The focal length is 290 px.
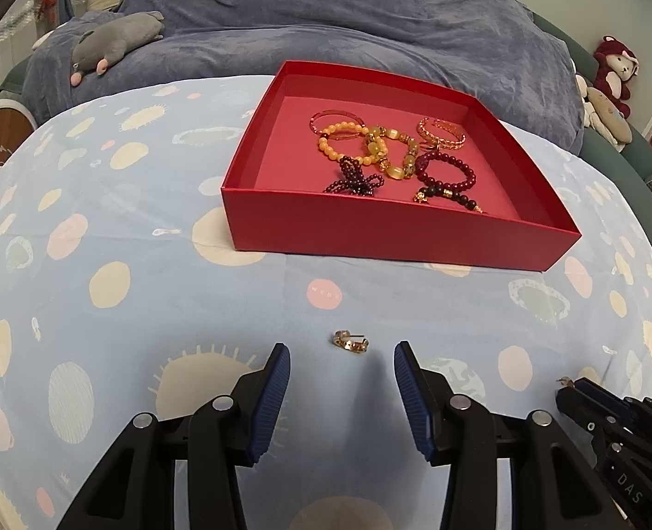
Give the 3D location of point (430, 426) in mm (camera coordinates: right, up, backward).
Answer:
(29, -45, -67)

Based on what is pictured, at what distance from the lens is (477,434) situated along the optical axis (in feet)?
0.190

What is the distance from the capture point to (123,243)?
0.161 m

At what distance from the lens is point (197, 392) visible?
0.118 metres

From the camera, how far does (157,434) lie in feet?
0.202

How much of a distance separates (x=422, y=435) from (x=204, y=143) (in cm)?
27.1

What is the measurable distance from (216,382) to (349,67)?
1.078 feet

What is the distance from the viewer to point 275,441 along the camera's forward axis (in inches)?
4.36

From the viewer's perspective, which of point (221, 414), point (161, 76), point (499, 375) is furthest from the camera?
point (161, 76)

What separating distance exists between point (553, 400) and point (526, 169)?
20.1 centimetres

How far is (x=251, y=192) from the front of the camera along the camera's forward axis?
128mm

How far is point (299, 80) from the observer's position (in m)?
0.282

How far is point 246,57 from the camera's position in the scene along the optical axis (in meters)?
0.624

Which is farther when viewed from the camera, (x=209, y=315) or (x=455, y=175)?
(x=455, y=175)

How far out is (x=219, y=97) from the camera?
29.5 cm

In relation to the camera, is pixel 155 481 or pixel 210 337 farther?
pixel 210 337

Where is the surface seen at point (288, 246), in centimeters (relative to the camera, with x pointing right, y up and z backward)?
(-2.2, 1.1, -16.3)

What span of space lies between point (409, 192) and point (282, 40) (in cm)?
78.2

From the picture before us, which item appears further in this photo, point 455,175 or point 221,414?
point 455,175

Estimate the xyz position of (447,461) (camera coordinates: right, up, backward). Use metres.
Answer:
(0.034, -0.056, -0.061)

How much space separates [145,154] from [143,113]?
12.1cm

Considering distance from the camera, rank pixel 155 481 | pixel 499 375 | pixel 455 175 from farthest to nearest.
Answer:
pixel 455 175 > pixel 499 375 > pixel 155 481

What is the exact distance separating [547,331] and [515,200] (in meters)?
0.133
